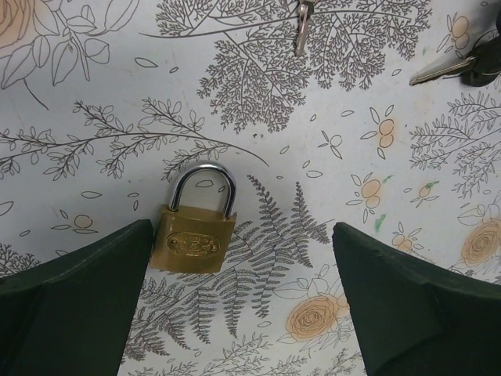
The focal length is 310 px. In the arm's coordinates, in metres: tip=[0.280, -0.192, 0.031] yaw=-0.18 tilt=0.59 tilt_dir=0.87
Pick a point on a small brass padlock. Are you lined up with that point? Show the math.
Small brass padlock: pixel (193, 235)
Spot straight below the gripper: (236, 221)
Offset right in the picture ≈ -0.023 m
Offset up in the picture ≈ -0.001 m
Picture right, in the arm's axes = (cos(yaw), sin(yaw)) = (cos(-0.18), sin(-0.18)) = (0.984, -0.179)
Picture up, in the arm's axes = (-sin(yaw), cos(yaw)) = (0.179, 0.984)
Move = offset right × picture right + offset up × picture up = -0.023 × (0.984, -0.179) + (-0.001) × (0.179, 0.984) = (-0.023, 0.003) m
New position = tip + move = (0.280, -0.192) + (-0.023, 0.003) = (0.257, -0.189) m
Distance to move = √((-0.023)² + 0.003²) = 0.023 m
Lined up (within 0.02 m)? 0.023 ≥ 0.02, so no
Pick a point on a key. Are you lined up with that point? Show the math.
Key: pixel (303, 23)
Spot straight below the gripper: (236, 221)
Offset right in the picture ≈ 0.031 m
Offset up in the picture ≈ 0.091 m
Picture right, in the arm's axes = (cos(yaw), sin(yaw)) = (cos(-0.18), sin(-0.18)) = (0.984, -0.179)
Picture up, in the arm's axes = (-sin(yaw), cos(yaw)) = (0.179, 0.984)
Move = offset right × picture right + offset up × picture up = 0.031 × (0.984, -0.179) + 0.091 × (0.179, 0.984) = (0.047, 0.084) m
New position = tip + move = (0.280, -0.192) + (0.047, 0.084) = (0.327, -0.108) m
Distance to move = √(0.047² + 0.084²) = 0.096 m
Lined up (within 0.02 m)? 0.096 ≥ 0.02, so no
